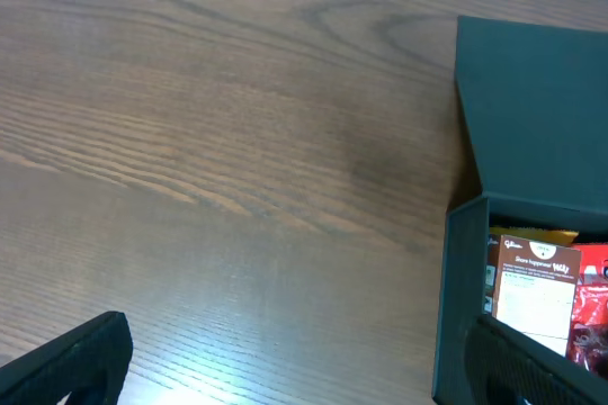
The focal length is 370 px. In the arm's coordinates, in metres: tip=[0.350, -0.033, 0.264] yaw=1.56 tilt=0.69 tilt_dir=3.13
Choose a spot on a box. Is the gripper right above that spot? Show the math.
Box: at (555, 114)
Going straight down, the gripper lands at: (293, 302)
Offset right in the image ~ 0.266 m
Offset up in the image ~ 0.187 m
Image right, in the arm's axes = (cos(yaw), sin(yaw)) = (cos(1.56), sin(1.56)) = (0.011, 1.000)
Image up, in the arm's axes = (-sin(yaw), cos(yaw)) = (-1.000, 0.011)
Move = offset right * image right + offset up * image up = 0.266 * (0.011, 1.000) + 0.187 * (-1.000, 0.011) = (-0.184, 0.268) m
Goal = tip + move = (0.350, -0.033) + (-0.184, 0.268) = (0.166, 0.235) m
Length of the move = sqrt((-0.184)**2 + 0.268**2) = 0.325 m
Lined up (within 0.02 m)? 0.325 >= 0.02, so no
